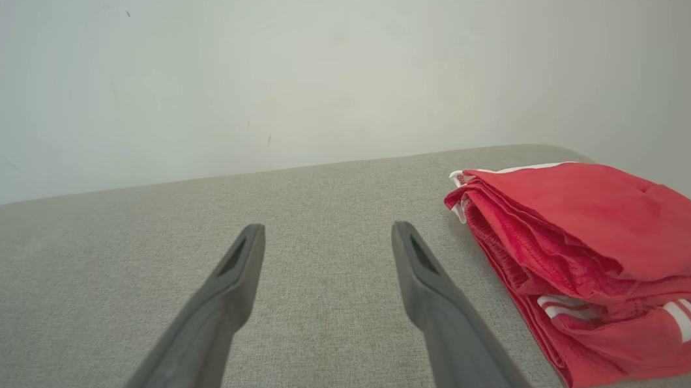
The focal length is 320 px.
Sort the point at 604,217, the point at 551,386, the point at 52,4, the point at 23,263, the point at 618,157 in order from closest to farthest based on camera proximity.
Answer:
the point at 551,386 < the point at 604,217 < the point at 23,263 < the point at 52,4 < the point at 618,157

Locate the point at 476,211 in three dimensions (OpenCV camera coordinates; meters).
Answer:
(0.101, 0.014, 0.247)

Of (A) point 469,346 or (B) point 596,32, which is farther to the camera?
(B) point 596,32

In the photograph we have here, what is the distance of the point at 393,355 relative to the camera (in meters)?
0.197

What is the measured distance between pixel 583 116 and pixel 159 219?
0.739 m

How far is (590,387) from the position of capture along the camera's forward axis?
16.6cm

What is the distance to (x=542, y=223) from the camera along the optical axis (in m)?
0.199

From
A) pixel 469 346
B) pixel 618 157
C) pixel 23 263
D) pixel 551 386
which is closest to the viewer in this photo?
pixel 469 346

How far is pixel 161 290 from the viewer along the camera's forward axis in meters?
0.261

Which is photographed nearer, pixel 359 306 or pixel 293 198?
pixel 359 306

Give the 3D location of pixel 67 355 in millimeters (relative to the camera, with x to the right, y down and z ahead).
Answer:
(-207, 119, 216)

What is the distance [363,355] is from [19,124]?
82.2 cm

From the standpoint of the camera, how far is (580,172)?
265 mm

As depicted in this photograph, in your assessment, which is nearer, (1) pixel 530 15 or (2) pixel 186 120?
(1) pixel 530 15

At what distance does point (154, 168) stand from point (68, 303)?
0.456 meters

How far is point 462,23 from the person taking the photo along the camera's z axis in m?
0.553

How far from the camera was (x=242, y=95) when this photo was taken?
600mm

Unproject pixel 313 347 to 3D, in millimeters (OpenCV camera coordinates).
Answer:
(-22, 104, 206)

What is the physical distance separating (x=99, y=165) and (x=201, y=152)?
0.226 metres

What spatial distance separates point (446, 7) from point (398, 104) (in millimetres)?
166

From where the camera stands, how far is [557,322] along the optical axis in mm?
183

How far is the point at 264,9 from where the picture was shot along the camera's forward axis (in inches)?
21.32

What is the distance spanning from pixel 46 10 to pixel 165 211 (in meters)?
0.464
